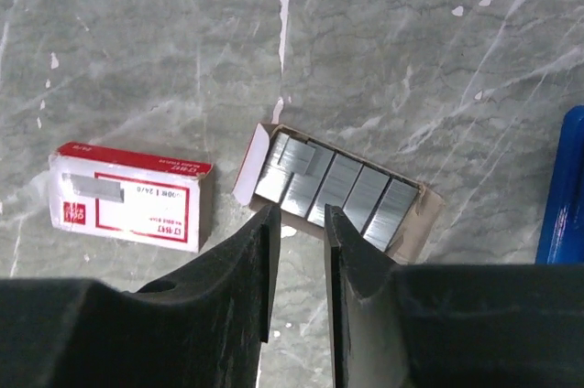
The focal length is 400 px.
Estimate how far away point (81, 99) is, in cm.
17.9
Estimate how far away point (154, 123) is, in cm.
18.0
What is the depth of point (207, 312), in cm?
6.0
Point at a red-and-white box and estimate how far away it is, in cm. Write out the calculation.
Location: (133, 196)
Endpoints: (50, 183), (211, 209)
Apparent span = √((211 − 50)² + (209 − 183)²) = 163 px
True span ≈ 7.1 cm
Distance from the camera = focal length × true span / apparent span = 400 × 7.1 / 163 = 17.4 cm
